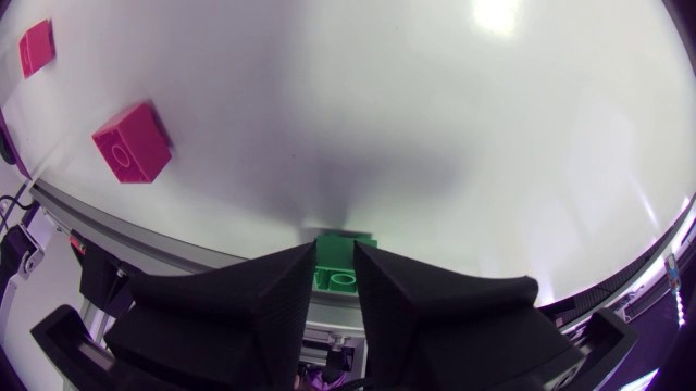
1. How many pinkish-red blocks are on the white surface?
Two blocks
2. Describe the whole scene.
A wrist camera looks down on a glossy white work surface with two pinkish-red blocks on the left. At the bottom, the black fingers of a gripper are closed around a green block near the metal edge of the surface. Some cables and equipment are visible beyond the edge.
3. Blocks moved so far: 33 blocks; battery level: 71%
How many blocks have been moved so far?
So far, 33 blocks have been moved.
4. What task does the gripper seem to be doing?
Picking up or placing a block
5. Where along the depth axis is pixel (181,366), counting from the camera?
2.6 centimeters
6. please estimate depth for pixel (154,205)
14.4 centimeters
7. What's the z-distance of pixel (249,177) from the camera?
11.1 centimeters
